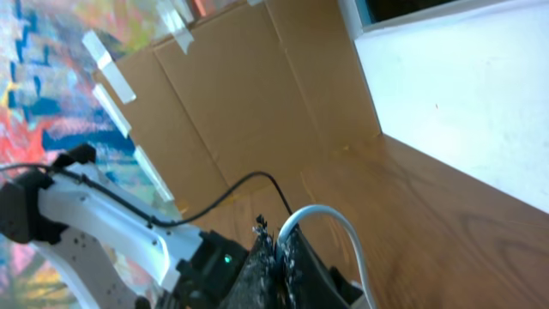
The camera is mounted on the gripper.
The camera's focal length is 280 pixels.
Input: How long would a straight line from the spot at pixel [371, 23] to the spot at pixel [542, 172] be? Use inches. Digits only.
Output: 25.2
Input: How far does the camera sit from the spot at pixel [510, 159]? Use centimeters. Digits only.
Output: 50.9
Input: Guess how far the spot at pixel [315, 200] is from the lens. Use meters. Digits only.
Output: 0.826
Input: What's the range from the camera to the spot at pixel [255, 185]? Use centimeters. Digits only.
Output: 106.1
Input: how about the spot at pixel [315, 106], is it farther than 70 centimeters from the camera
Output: Yes
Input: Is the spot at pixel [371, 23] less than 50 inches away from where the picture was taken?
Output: Yes
